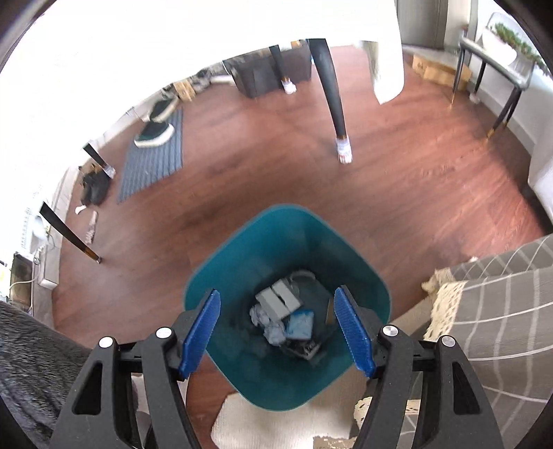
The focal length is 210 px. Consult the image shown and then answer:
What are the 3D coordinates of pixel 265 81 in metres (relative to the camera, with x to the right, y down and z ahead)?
(-0.053, -0.690, 0.865)

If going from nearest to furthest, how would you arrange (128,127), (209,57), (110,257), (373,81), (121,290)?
(209,57) < (373,81) < (121,290) < (110,257) < (128,127)

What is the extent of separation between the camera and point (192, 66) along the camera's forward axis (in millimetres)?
231

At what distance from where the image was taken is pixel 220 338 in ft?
0.981

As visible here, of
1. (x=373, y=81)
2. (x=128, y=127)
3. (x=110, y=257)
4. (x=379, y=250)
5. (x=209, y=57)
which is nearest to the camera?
(x=209, y=57)

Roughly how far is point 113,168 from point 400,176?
138.5 cm

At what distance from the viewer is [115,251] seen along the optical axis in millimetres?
689

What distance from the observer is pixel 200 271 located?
27.6cm

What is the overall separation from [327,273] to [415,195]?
41.6 cm

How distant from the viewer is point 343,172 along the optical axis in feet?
2.131

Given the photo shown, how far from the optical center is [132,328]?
54.1 centimetres

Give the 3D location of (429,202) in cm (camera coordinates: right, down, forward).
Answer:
(48.5, -7.4, 54.9)

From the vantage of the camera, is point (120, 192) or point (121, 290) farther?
point (120, 192)

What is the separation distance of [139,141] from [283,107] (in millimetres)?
782

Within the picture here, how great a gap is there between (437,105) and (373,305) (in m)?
1.155

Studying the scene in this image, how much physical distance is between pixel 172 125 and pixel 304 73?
748 mm

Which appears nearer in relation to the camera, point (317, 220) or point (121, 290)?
point (317, 220)

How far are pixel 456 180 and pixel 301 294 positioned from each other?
68.9cm

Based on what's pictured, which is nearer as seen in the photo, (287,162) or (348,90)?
(287,162)

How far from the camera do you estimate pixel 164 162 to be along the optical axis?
84.6 centimetres

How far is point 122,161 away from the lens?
96.4cm

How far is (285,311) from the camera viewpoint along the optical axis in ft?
1.477

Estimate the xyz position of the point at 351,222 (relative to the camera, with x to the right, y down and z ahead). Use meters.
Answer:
(0.209, -0.006, 0.573)
